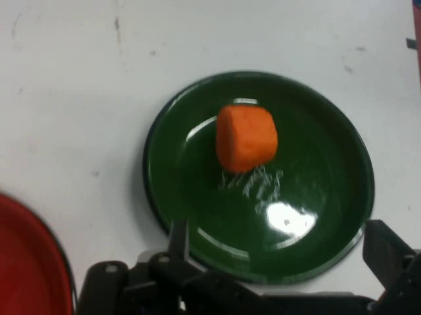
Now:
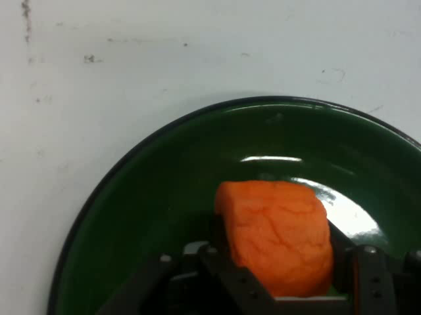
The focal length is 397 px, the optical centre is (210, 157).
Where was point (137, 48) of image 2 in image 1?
[179, 48]
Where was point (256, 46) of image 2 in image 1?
[245, 50]
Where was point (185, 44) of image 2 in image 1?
[205, 48]
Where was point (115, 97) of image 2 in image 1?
[167, 72]
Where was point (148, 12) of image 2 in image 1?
[184, 30]
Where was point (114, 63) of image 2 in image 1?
[166, 55]
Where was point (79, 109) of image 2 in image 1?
[147, 77]
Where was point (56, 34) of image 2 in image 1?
[134, 39]
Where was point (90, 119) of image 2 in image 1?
[154, 82]
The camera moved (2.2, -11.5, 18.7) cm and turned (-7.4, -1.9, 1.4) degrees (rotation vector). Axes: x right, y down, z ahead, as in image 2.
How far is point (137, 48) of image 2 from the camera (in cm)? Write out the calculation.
Match in image 1: (179, 48)
Lens distortion: small
Without the rotation = (179, 48) rotated by (7.4, 1.9, -1.4) degrees = (188, -9)
Disparity in y = -9 − 48 = -57 px
Pixels from centre = -9 − 157 = -166 px
Depth = (focal length × move down − pixels from centre × move ahead) / disparity = (397 × (-11.5) − (-166) × 18.7) / (-57) = (-4565.5 − (-3104.2)) / (-57) = -1461.3 / (-57) = 25.6 cm
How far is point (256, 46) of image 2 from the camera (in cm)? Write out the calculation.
Match in image 1: (245, 50)
Lens distortion: small
Without the rotation = (245, 50) rotated by (7.4, 1.9, -1.4) degrees = (257, -9)
Disparity in y = -9 − 46 = -55 px
Pixels from centre = -9 − 157 = -166 px
Depth = (focal length × move down − pixels from centre × move ahead) / disparity = (397 × (-11.5) − (-166) × 18.7) / (-55) = (-4565.5 − (-3104.2)) / (-55) = -1461.3 / (-55) = 26.6 cm
